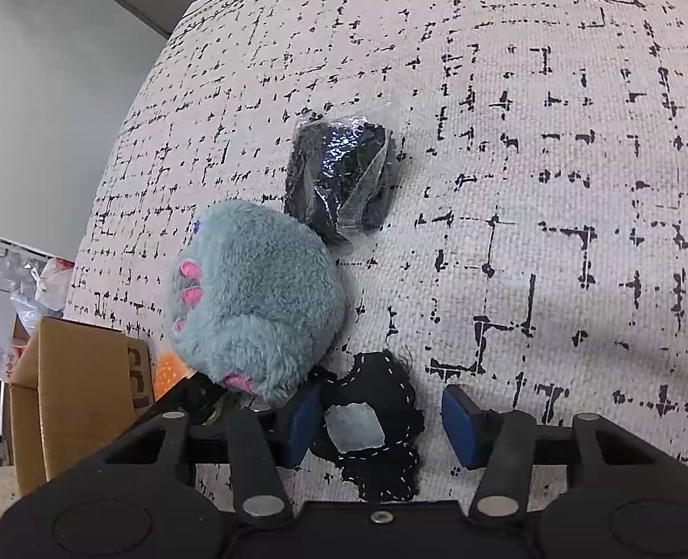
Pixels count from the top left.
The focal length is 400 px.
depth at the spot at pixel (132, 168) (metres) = 0.380
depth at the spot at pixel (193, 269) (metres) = 0.187
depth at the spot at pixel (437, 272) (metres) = 0.165
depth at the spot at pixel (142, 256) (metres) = 0.325
